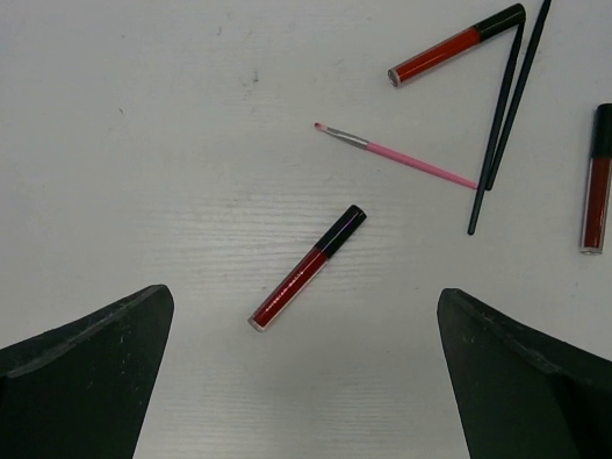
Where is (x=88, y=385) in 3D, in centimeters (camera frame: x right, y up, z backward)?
(-4.7, -3.4, -9.9)

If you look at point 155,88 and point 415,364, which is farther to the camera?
point 155,88

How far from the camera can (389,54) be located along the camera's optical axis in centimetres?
32.0

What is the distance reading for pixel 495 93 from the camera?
314 mm

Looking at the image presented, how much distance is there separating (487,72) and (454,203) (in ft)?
0.318

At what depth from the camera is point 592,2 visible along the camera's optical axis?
0.320 m

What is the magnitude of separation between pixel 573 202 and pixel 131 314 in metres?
0.297

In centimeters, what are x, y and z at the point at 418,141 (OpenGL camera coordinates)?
(7.8, 6.1, -31.2)

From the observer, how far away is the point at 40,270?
31.0 cm

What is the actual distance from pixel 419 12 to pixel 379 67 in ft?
0.168

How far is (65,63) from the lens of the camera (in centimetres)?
32.6

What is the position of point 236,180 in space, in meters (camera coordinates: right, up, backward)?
(-0.047, 0.033, -0.312)

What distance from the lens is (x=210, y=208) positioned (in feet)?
1.020

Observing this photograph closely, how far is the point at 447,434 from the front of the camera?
28.8cm

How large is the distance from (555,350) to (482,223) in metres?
0.229

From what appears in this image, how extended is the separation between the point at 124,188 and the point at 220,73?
10.3 cm

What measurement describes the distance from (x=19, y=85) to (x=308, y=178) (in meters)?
0.214

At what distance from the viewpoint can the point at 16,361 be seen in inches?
3.35

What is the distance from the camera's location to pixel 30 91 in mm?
324
